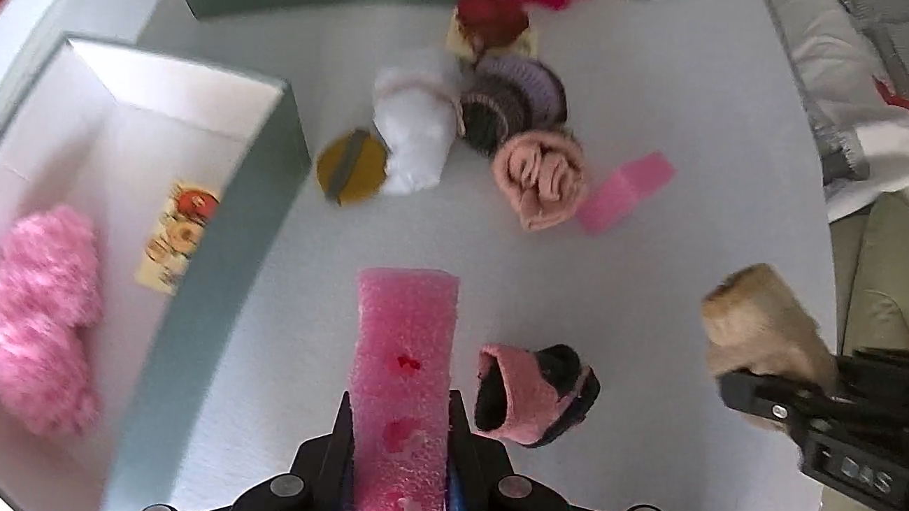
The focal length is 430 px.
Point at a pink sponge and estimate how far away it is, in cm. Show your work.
Location: (408, 309)
Edges: (353, 416), (447, 420)
Span in the image = √((447 − 353)² + (420 − 416)²) = 94 px
Real span ≈ 2.2 cm
Depth = focal length × real span ÷ span in the image = 430 × 2.2 ÷ 94 = 10.1 cm
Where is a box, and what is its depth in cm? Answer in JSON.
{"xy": [112, 123], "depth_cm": 31.1}
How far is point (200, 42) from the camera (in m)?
0.33
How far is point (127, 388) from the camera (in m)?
0.27
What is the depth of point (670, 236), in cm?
31.3
